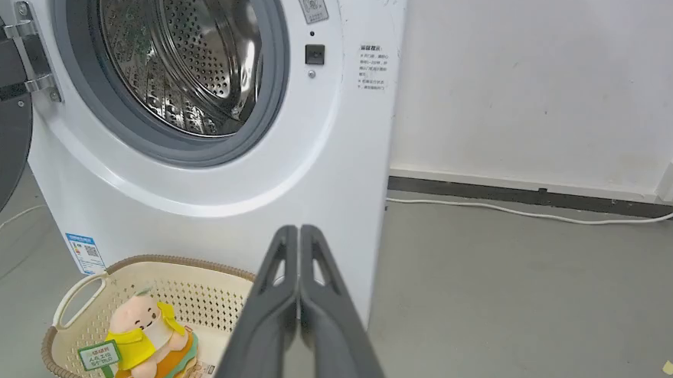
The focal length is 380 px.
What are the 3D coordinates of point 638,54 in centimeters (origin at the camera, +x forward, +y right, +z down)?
(85.7, 62.5, -27.8)

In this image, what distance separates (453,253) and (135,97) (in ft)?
2.414

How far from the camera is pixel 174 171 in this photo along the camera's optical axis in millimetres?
568

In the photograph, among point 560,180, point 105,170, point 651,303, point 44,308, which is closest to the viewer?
point 105,170

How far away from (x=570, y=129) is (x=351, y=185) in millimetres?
708

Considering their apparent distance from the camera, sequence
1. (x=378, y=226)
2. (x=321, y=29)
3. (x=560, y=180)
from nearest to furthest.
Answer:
(x=321, y=29), (x=378, y=226), (x=560, y=180)

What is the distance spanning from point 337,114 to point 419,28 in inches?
21.66

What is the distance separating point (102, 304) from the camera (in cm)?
56.0

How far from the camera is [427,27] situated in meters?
0.900

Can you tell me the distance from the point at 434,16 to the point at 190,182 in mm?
655

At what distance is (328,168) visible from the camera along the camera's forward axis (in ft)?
1.621

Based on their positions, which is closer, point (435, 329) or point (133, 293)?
point (133, 293)

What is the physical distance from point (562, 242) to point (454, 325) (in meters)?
0.401

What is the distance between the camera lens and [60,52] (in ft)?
1.647

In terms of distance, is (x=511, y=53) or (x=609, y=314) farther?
(x=511, y=53)

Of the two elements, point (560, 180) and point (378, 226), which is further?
point (560, 180)

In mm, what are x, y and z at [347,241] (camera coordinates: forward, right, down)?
(552, 15, 76)

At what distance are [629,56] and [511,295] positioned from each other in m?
0.562

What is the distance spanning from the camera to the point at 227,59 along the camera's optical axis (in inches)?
32.98

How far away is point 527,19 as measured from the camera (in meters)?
0.859

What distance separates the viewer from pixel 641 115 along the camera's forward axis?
915 mm

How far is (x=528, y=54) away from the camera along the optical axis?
893 mm

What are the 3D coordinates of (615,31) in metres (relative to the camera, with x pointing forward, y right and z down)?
(0.844, 0.569, -0.321)
